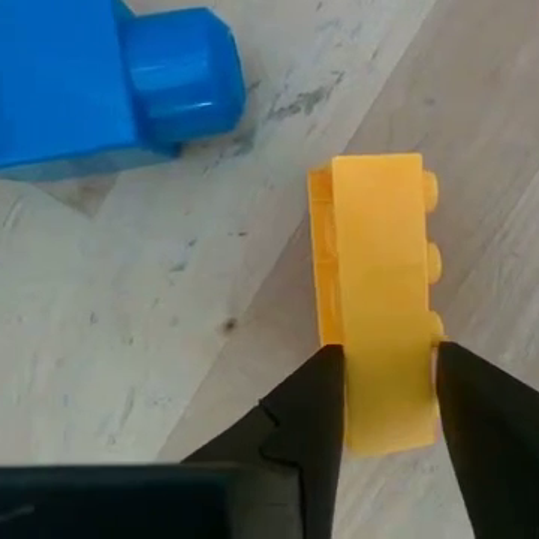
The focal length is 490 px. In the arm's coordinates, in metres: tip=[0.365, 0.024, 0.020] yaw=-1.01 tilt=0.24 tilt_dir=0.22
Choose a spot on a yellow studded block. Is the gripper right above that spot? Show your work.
Yellow studded block: at (375, 300)
Going straight down, the gripper lands at: (387, 359)
Gap right in the image ≈ -0.003 m
Gap up in the image ≈ 0.015 m
Image right, in the arm's axes = (cos(yaw), sin(yaw)) = (cos(-1.01), sin(-1.01)) = (0.532, -0.847)
Image up, in the arm's axes = (-sin(yaw), cos(yaw)) = (0.847, 0.532)
Move = gap right × image right + gap up × image up = -0.003 × (0.532, -0.847) + 0.015 × (0.847, 0.532) = (0.011, 0.011) m
Goal = tip + move = (0.365, 0.024) + (0.011, 0.011) = (0.376, 0.035) m
Distance to move = √(0.011² + 0.011²) = 0.016 m
Lined up (within 0.02 m)? 0.016 < 0.02, so yes
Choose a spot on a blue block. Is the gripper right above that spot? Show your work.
Blue block: at (69, 90)
Going straight down, the gripper lands at: (387, 359)
Gap right in the image ≈ -0.064 m
Gap up in the image ≈ 0.057 m
Image right, in the arm's axes = (cos(yaw), sin(yaw)) = (cos(-1.01), sin(-1.01)) = (0.532, -0.847)
Image up, in the arm's axes = (-sin(yaw), cos(yaw)) = (0.847, 0.532)
Move = gap right × image right + gap up × image up = -0.064 × (0.532, -0.847) + 0.057 × (0.847, 0.532) = (0.014, 0.085) m
Goal = tip + move = (0.365, 0.024) + (0.014, 0.085) = (0.379, 0.109) m
Distance to move = √(0.014² + 0.085²) = 0.086 m
Lined up (within 0.02 m)? 0.086 ≥ 0.02, so no
